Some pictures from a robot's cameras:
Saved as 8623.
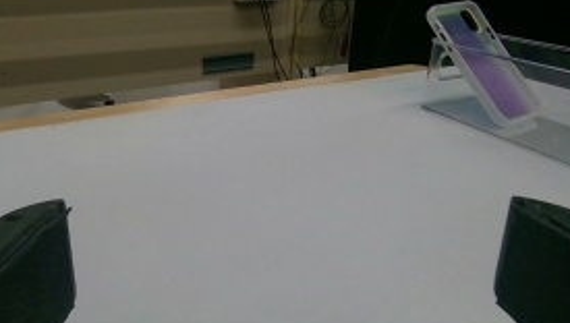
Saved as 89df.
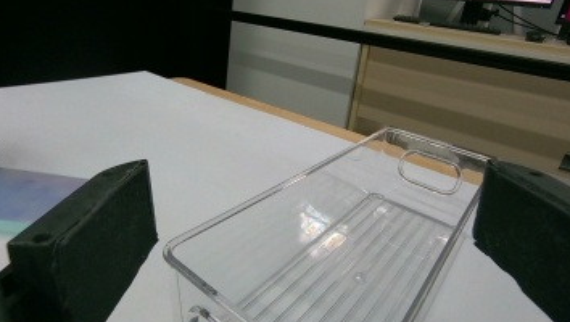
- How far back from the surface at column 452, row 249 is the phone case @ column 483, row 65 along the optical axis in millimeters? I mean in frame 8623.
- Just about 192 mm.
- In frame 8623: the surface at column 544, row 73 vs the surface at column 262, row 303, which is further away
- the surface at column 544, row 73
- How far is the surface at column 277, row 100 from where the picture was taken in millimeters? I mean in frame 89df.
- 1793 mm or so.
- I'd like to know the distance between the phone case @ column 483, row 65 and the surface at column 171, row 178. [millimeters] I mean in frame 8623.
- About 326 mm apart.
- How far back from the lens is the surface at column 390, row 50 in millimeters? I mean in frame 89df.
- About 1422 mm from the camera.
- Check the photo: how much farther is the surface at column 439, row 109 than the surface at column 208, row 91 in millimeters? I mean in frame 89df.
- The surface at column 439, row 109 is 666 mm farther back.
